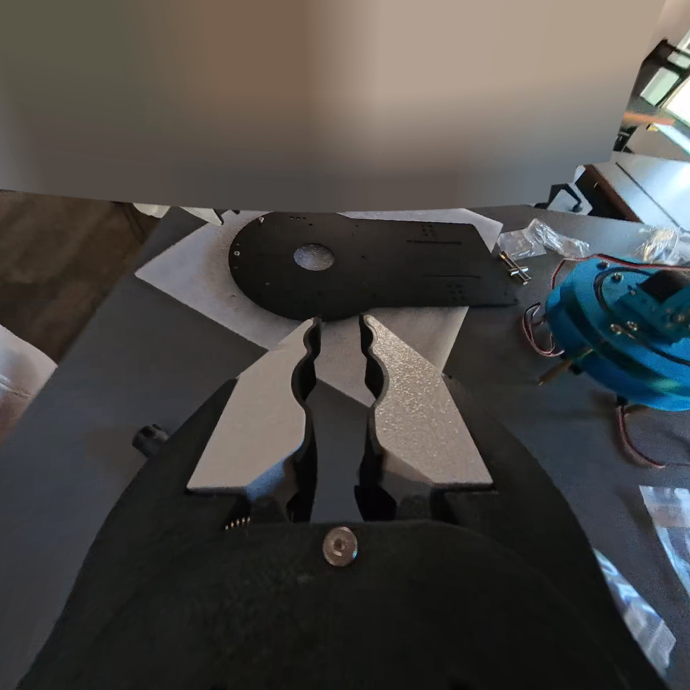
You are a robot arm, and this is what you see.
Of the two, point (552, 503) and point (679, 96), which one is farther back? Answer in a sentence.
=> My answer is point (679, 96).
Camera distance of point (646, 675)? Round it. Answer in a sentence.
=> The camera is 4 cm from point (646, 675).
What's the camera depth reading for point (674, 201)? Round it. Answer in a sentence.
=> It's 137 cm away.
